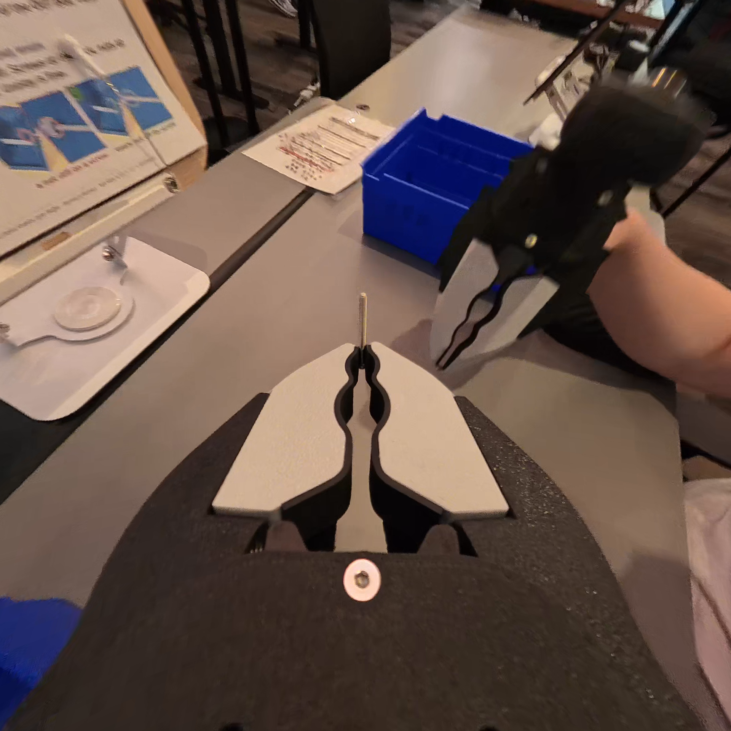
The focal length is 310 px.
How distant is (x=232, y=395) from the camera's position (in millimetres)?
323

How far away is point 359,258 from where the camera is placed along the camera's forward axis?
1.455 feet

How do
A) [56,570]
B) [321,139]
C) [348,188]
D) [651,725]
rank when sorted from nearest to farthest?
[651,725], [56,570], [348,188], [321,139]

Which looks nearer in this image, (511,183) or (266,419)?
(266,419)

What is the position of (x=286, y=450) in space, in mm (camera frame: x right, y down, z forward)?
(-20, 21, 76)

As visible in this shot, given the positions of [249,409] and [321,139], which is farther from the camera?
[321,139]

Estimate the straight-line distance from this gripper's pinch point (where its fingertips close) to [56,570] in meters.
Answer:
0.31

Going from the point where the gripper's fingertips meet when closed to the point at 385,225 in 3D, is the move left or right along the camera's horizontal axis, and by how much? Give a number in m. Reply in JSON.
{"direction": "right", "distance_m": 0.029}

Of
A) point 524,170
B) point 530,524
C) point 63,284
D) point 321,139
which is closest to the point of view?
point 530,524

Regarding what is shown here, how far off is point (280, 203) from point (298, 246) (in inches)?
4.15

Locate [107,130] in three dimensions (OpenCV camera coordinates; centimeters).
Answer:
(-19.5, -17.8, 23.2)

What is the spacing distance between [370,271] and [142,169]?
0.869 ft

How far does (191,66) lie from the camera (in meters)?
2.26

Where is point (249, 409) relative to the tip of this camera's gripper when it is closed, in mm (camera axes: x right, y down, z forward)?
(-33, 21, -55)

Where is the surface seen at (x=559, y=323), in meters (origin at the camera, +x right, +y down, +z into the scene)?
(0.250, -0.054, 0.395)

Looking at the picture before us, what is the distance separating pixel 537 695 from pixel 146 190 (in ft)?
1.13

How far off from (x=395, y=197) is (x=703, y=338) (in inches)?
14.34

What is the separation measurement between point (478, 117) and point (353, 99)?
317 mm

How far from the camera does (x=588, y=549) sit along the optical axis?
0.191ft

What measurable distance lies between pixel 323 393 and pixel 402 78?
111.2 cm

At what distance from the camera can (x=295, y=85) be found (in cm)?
225.0

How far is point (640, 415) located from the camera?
362mm

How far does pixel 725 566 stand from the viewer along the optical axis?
0.30 meters

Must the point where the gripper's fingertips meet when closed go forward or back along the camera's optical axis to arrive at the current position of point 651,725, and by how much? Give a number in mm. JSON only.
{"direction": "back", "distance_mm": 107}

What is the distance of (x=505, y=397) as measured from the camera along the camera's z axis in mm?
356

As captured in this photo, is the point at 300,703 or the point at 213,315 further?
the point at 213,315

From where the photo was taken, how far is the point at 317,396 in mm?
95
